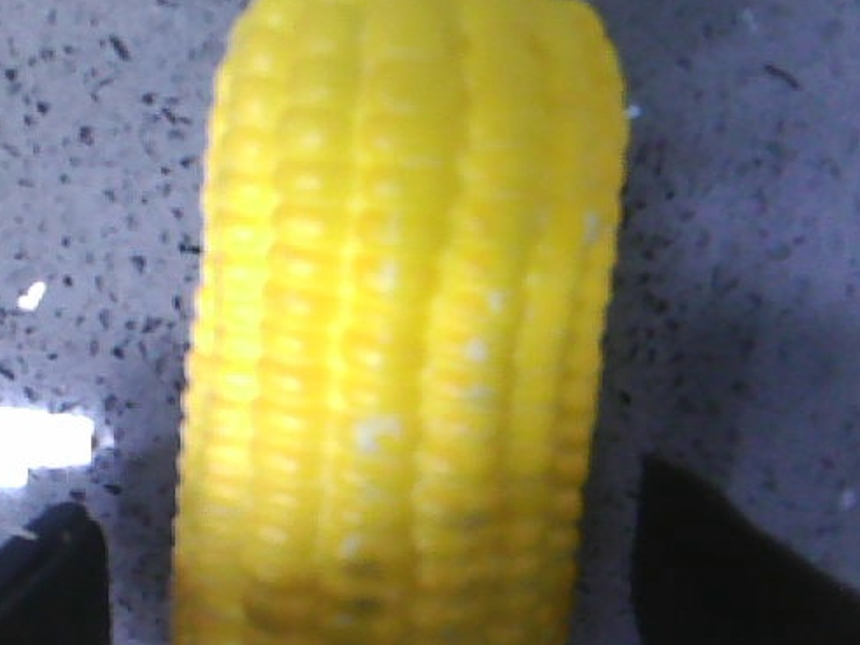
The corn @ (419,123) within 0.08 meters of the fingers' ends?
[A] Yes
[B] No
[A] Yes
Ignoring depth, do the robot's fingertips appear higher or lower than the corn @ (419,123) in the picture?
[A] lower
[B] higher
[A] lower
